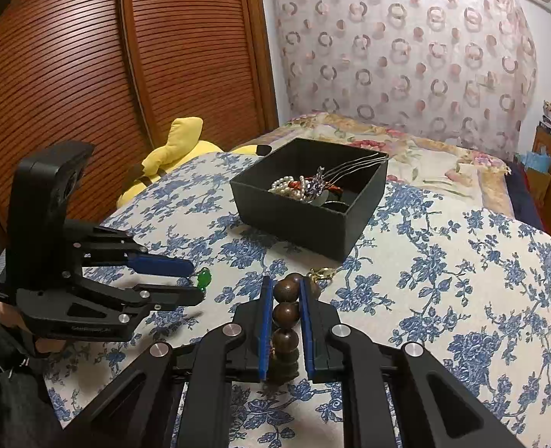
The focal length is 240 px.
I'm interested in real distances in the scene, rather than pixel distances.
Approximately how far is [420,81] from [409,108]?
26.5 cm

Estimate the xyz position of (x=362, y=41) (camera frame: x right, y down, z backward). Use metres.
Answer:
(0.690, -1.497, -1.411)

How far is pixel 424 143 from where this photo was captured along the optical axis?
40.93 inches

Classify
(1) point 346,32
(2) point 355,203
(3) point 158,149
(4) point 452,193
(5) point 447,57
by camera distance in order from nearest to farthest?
(2) point 355,203
(3) point 158,149
(4) point 452,193
(5) point 447,57
(1) point 346,32

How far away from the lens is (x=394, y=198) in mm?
265

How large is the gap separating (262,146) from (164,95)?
0.481m

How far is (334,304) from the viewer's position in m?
0.177

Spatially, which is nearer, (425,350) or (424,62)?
(425,350)

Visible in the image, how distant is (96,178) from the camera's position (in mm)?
683

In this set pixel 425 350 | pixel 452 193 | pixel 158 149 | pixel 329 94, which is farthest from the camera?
pixel 329 94

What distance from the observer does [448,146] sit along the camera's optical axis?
3.240 feet

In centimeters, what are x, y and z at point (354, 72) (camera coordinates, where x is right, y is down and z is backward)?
(65.3, -129.3, -163.3)

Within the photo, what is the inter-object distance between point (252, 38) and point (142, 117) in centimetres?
77.3

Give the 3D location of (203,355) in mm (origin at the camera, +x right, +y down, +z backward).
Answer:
(-23, 42, -65)

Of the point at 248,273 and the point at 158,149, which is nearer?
the point at 248,273

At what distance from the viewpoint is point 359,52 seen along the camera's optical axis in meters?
1.489

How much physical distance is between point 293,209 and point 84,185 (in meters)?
0.851

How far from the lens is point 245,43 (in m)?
1.022

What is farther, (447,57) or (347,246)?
(447,57)

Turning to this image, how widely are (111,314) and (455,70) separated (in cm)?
216.1

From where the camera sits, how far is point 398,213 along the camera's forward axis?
0.244 m

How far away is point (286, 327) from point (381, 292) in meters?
0.105

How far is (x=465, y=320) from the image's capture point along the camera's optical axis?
13.3 centimetres
